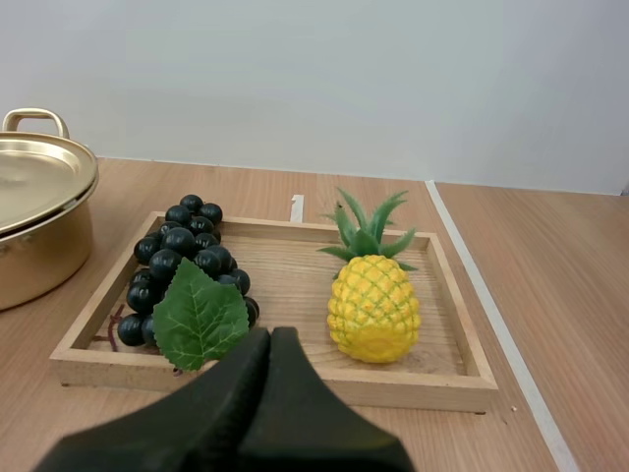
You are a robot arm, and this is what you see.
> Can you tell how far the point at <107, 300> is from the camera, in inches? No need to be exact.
10
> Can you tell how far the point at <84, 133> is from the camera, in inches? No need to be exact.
18
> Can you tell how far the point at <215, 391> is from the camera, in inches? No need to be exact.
3
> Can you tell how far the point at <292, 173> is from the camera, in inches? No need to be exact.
19
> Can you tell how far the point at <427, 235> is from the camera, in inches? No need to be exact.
14
